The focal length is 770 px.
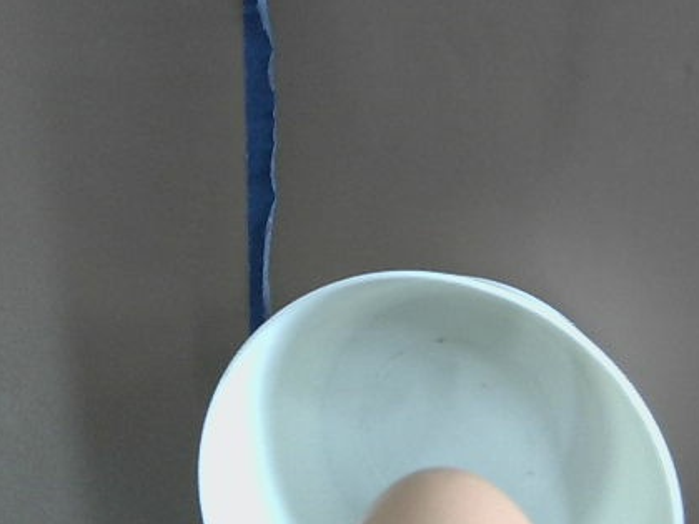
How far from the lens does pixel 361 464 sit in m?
0.25

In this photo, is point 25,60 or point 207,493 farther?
point 25,60

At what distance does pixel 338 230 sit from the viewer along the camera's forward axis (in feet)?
0.78

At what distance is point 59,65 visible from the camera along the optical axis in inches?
10.14

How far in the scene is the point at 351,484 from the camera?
249 millimetres

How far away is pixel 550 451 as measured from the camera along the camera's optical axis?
226 mm

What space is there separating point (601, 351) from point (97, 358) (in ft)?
0.56

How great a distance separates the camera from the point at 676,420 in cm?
21.6

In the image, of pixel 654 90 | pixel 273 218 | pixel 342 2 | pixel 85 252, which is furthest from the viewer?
pixel 85 252

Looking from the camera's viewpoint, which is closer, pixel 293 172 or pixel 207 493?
pixel 207 493

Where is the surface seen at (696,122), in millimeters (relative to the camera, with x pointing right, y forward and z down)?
(91, 197, -37)

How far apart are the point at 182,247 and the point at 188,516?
0.314ft

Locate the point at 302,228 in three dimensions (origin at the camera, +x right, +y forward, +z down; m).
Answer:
(-0.015, 0.241, -0.010)

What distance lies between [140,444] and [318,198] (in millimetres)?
112

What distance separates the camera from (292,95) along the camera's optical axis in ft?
0.76

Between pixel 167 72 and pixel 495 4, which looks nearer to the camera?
pixel 495 4

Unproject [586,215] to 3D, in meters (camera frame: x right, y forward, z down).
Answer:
(0.066, 0.212, -0.013)

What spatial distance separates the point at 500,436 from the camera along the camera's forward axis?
0.756 ft

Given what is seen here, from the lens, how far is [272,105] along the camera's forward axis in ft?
0.77

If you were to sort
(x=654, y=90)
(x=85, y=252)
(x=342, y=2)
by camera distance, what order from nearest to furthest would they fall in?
(x=654, y=90) → (x=342, y=2) → (x=85, y=252)

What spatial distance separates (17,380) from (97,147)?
9.4 centimetres

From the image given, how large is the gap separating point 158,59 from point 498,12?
0.11m

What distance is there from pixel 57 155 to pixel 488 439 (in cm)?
16.9
